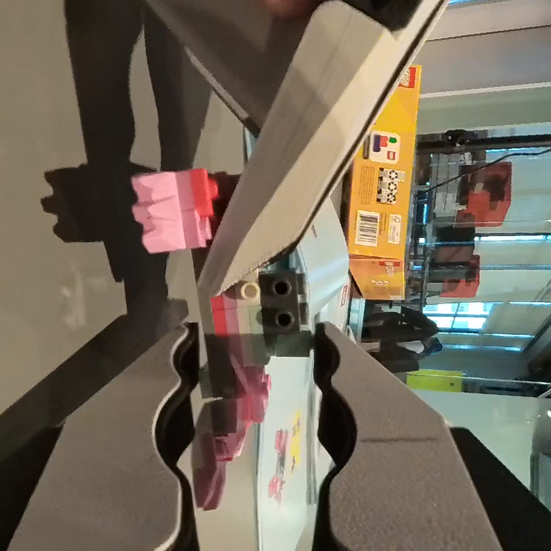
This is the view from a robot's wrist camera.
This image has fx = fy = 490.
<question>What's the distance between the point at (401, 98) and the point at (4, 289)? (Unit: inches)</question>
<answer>~19.2 inches</answer>
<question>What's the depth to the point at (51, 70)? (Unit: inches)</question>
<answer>Roughly 4.5 inches from the viewpoint.</answer>
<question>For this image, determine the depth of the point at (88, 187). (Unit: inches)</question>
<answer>Estimated at 4.9 inches.</answer>
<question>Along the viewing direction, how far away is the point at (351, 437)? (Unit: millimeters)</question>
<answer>It's about 90 millimeters away.</answer>
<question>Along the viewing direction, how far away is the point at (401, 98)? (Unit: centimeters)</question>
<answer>The depth is 52.1 centimeters.</answer>
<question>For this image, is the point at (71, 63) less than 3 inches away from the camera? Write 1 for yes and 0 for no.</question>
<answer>0</answer>
